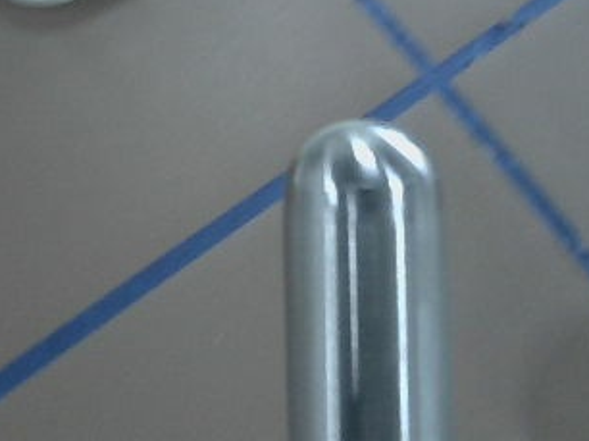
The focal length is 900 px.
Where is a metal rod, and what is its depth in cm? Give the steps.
Pixel: (366, 260)
Edges: (289, 337), (445, 334)
Size in the image = sqrt((445 - 289)**2 + (337 - 334)**2) = 156 px
Actual size ~ 2.0 cm
Depth = focal length * actual size / size in the image = 900 * 2.0 / 156 = 11.5 cm
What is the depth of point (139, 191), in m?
0.416
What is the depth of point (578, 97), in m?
0.465
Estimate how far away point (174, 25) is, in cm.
46.1
